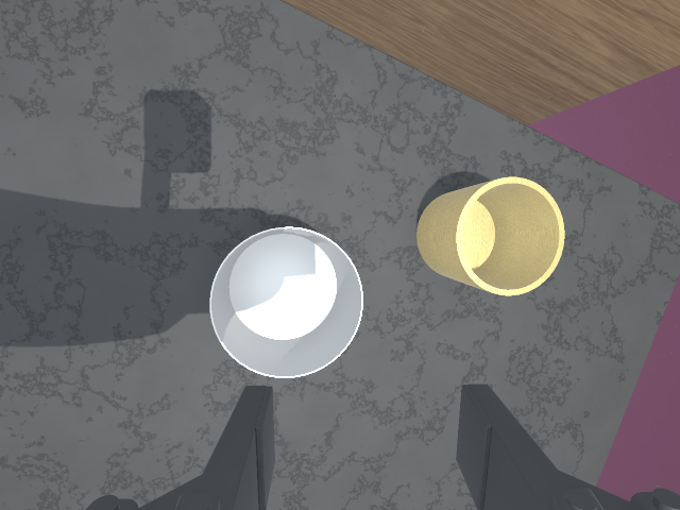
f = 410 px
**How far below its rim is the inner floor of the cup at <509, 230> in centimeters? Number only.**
9

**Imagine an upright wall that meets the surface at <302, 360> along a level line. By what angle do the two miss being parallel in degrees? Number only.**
2

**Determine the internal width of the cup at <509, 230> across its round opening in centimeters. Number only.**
9

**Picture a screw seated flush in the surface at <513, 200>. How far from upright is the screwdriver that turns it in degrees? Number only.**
88

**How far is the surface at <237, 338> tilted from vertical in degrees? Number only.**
3

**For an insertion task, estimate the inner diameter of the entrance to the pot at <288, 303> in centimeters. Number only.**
12

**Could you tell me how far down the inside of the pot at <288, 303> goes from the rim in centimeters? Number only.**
9

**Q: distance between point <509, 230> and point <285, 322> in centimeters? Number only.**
24

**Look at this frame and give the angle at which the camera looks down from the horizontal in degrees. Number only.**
79

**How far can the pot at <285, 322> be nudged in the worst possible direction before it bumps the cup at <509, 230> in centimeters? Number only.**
8

